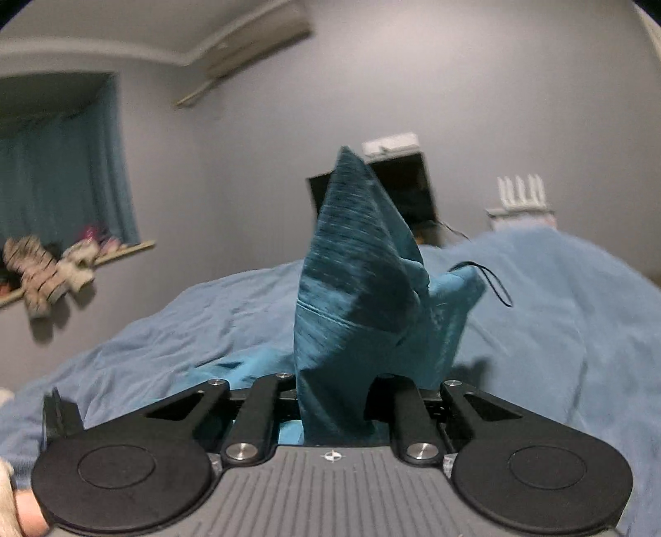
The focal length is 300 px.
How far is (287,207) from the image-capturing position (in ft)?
7.31

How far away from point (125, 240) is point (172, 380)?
5.961ft

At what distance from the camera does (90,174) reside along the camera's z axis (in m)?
1.57

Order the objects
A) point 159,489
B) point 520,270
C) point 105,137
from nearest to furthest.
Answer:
point 159,489, point 520,270, point 105,137

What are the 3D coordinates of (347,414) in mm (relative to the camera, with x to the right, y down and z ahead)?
(4, 40, 93)

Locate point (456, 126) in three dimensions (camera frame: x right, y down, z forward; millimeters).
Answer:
(734, -966, 1600)

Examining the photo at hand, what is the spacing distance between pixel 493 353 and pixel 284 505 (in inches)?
14.17

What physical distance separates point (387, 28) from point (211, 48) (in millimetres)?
1552

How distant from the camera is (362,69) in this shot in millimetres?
1696

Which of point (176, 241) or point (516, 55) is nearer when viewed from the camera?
point (516, 55)

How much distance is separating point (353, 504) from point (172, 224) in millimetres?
2538

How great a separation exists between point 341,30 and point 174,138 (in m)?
1.60

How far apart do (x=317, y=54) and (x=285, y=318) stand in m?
2.04

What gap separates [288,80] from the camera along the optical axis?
1.91 meters

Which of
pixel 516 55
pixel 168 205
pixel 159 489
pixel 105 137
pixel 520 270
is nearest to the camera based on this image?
pixel 159 489

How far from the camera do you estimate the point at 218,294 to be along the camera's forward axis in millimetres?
1027

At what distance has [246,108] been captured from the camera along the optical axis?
2.11m

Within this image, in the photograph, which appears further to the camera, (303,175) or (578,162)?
(303,175)

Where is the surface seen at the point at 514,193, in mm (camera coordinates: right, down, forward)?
(1066, -550, 1569)

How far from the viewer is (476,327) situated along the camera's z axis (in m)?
0.40

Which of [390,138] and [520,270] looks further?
[390,138]

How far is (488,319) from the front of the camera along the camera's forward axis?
41.8cm

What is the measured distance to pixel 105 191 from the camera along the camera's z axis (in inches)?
65.62
